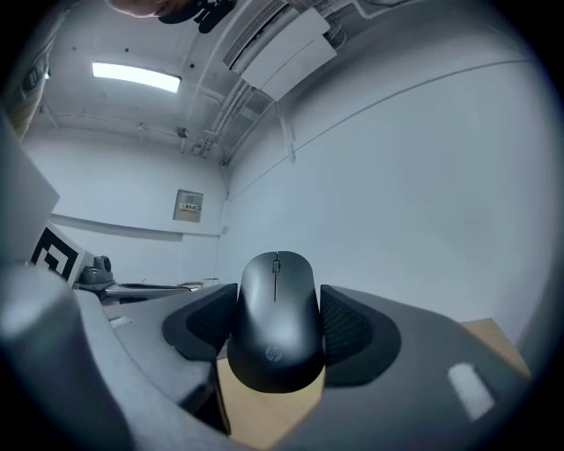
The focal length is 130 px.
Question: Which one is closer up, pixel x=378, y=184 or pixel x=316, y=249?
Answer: pixel x=378, y=184

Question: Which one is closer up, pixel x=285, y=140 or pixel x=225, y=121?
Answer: pixel x=285, y=140

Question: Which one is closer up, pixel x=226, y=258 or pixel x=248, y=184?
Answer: pixel x=248, y=184

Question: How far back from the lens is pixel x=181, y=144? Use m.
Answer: 1.81

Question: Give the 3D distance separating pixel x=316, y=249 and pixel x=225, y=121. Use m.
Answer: 2.08

